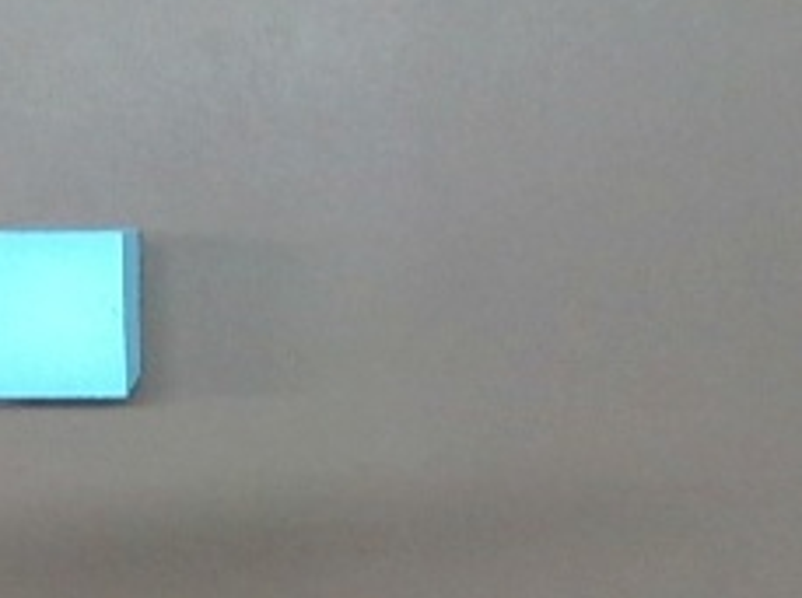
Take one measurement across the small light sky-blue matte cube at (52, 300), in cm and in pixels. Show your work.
True size: about 6.1 cm
Edges: (52, 232), (52, 400)
Size in pixels = 400 - 232 = 168 px
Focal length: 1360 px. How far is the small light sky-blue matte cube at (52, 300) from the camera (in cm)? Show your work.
Depth = focal length * true size / size in pixels = 1360 * 6.1 / 168 = 49.4 cm
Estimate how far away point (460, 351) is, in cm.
54.6
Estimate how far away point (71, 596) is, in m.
0.564
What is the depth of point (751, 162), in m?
0.534
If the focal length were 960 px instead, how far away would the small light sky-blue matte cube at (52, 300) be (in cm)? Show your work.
Depth = focal length * true size / size in pixels = 960 * 6.1 / 168 = 34.9 cm
